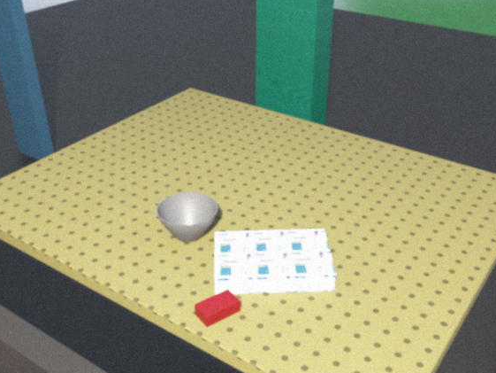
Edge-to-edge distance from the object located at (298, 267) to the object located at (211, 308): 0.013 m
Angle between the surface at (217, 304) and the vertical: 90°
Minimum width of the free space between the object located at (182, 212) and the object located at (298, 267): 0.015 m
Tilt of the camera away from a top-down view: 59°
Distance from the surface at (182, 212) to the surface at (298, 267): 0.263 m
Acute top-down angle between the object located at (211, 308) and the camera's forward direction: 55°
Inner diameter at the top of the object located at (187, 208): 0.105 m
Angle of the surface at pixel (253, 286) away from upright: 0°
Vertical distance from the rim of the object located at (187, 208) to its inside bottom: 0.055 m
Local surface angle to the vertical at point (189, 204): 25°
